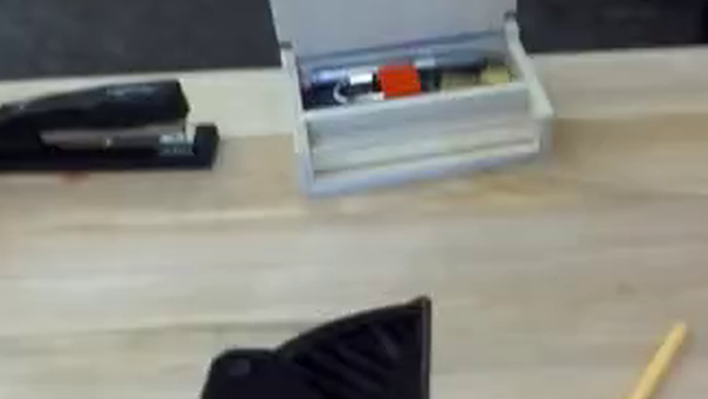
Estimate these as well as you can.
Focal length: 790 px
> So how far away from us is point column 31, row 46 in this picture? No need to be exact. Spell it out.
two thousand four hundred twenty-eight millimetres
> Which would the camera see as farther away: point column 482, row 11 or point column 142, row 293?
point column 482, row 11
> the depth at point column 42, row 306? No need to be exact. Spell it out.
five hundred thirty-two millimetres
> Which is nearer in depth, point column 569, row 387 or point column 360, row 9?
point column 569, row 387
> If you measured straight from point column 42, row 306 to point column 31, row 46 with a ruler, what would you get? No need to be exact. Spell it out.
two thousand eighty-nine millimetres
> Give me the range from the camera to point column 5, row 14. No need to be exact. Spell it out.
two thousand five hundred seventy-four millimetres
